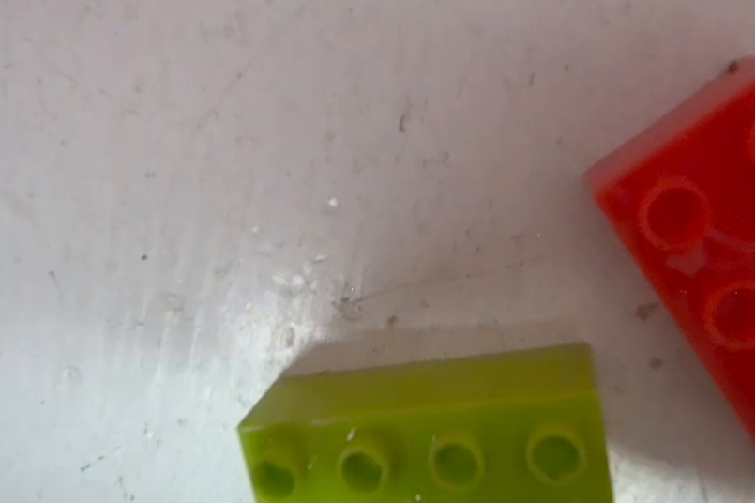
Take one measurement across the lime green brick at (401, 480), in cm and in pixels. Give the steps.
Physical span ≈ 6.1 cm
Edge pixels: (256, 497), (607, 458)
Span in pixels = √((607 - 256)² + (497 - 458)²) = 353 px
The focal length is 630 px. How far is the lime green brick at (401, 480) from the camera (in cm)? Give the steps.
Distance from the camera = focal length · physical span / span in pixels = 630 · 6.1 / 353 = 10.9 cm
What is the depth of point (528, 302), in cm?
11.8
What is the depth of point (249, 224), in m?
0.126
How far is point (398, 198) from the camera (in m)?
0.119
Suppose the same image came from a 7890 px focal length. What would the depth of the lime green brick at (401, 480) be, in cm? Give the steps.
Distance from the camera = focal length · physical span / span in pixels = 7890 · 6.1 / 353 = 136.3 cm
